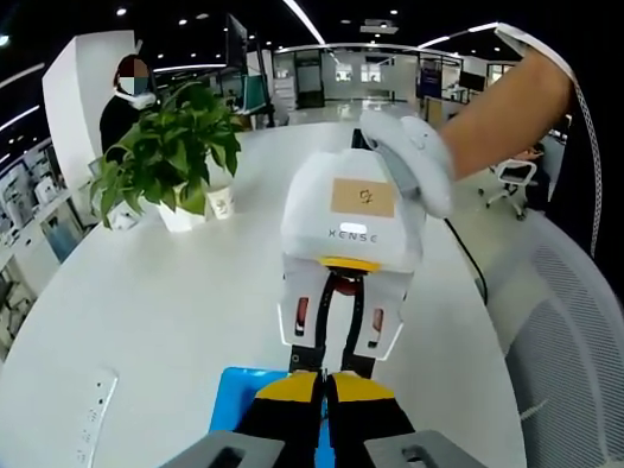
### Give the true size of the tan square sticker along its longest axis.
0.026 m

